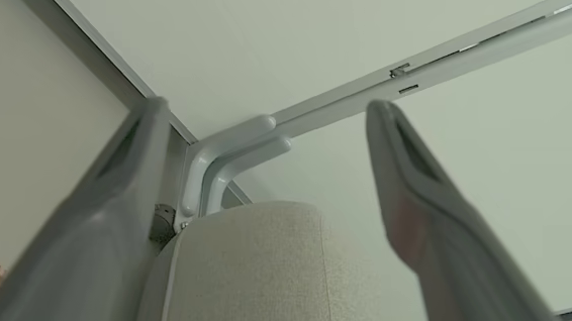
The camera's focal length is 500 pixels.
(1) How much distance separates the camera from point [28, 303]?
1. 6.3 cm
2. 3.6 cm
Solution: 1.
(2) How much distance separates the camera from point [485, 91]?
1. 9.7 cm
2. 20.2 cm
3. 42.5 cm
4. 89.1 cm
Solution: 4.
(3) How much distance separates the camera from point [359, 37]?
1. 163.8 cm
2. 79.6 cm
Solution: 2.
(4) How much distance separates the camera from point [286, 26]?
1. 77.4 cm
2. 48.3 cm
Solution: 1.
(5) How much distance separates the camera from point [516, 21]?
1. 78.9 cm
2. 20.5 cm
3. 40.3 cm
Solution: 1.
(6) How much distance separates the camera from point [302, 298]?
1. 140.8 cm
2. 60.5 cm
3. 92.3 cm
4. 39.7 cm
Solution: 2.
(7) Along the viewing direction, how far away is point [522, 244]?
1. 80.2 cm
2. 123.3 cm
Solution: 2.
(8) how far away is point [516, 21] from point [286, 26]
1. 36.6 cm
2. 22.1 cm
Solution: 1.
